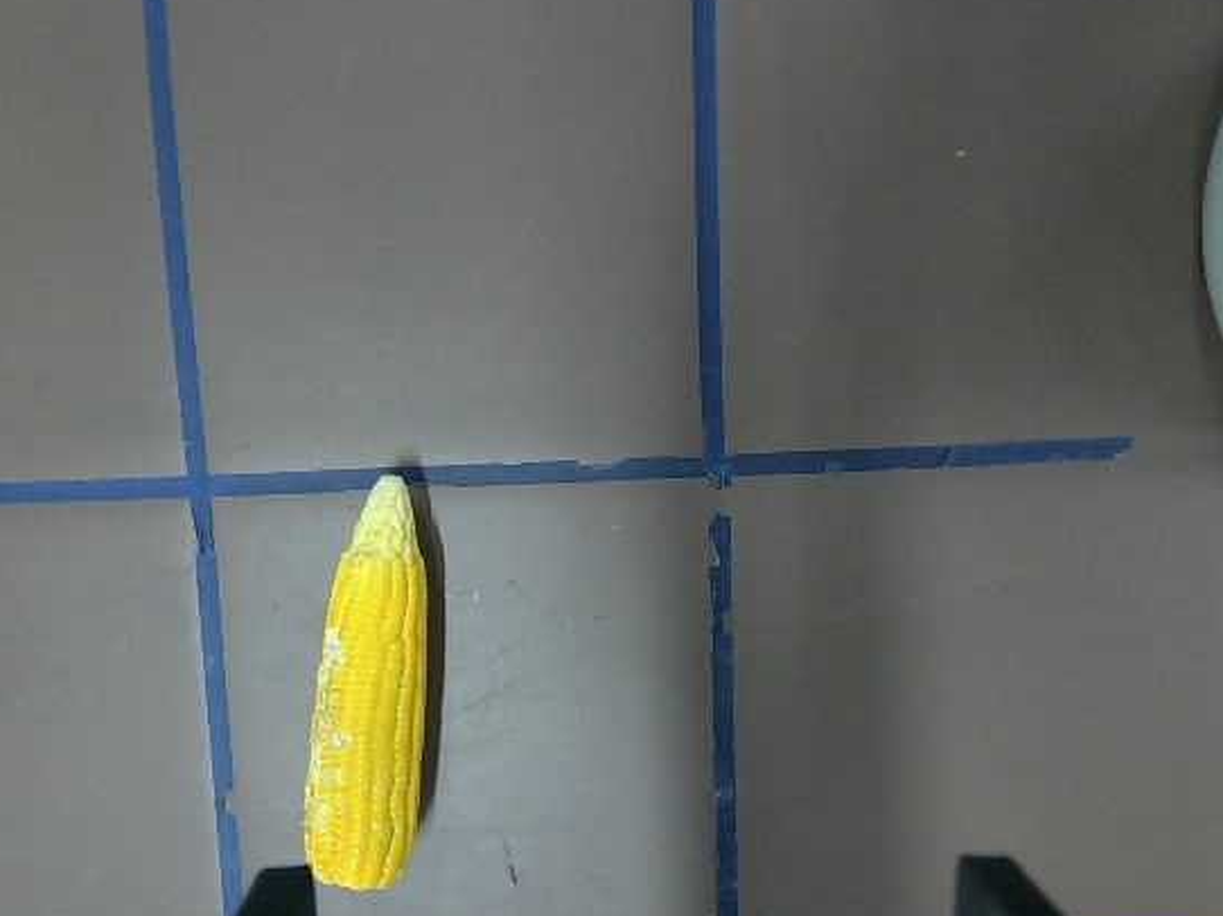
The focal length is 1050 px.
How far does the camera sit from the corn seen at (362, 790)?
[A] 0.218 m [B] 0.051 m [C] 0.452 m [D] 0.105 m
C
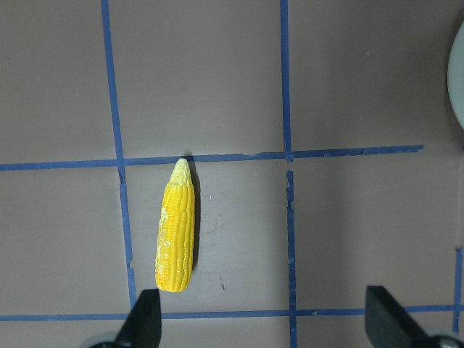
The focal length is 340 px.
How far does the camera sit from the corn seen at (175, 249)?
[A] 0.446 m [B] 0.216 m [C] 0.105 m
A
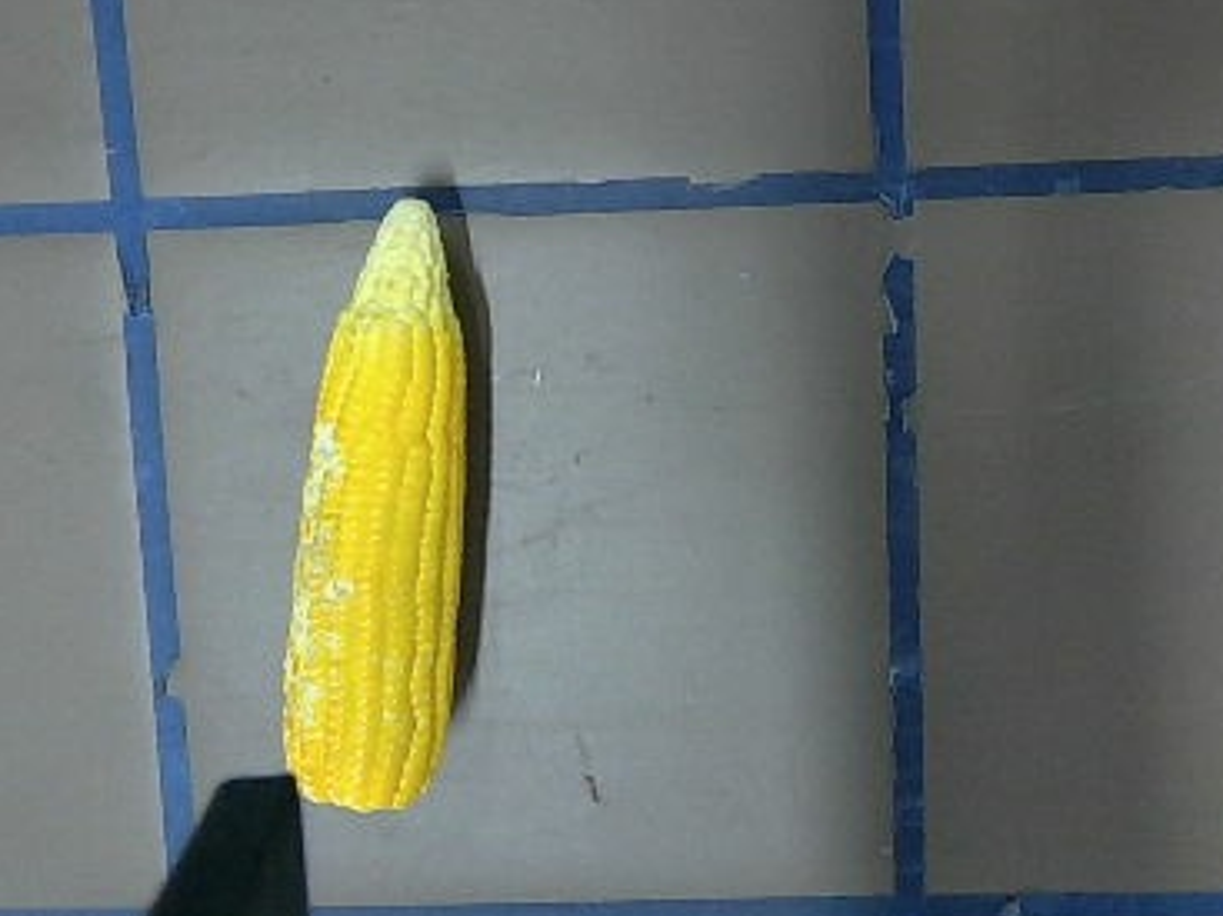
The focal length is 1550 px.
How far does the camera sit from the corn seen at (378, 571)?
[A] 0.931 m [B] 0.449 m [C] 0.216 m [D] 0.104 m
B
